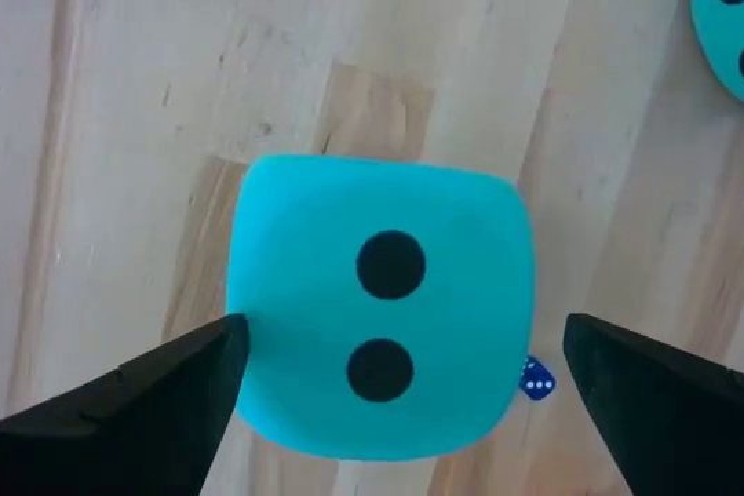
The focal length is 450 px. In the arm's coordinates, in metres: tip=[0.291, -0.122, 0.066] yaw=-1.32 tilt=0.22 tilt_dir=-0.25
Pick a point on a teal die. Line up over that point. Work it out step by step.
Teal die: at (382, 324)
Spot straight below the gripper: (410, 329)
Error right in the picture ≈ -0.007 m
Error up in the picture ≈ 0.002 m
Picture right, in the arm's axes = (cos(yaw), sin(yaw)) = (cos(-1.32), sin(-1.32)) = (0.248, -0.969)
Picture up, in the arm's axes = (-sin(yaw), cos(yaw)) = (0.969, 0.248)
Move = error right × picture right + error up × picture up = -0.007 × (0.248, -0.969) + 0.002 × (0.969, 0.248) = (0.000, 0.007) m
New position = tip + move = (0.291, -0.122) + (0.000, 0.007) = (0.291, -0.115) m
Distance to move = √(0.000² + 0.007²) = 0.007 m
Lined up to begin with (within 0.02 m)? 0.007 < 0.02, so yes
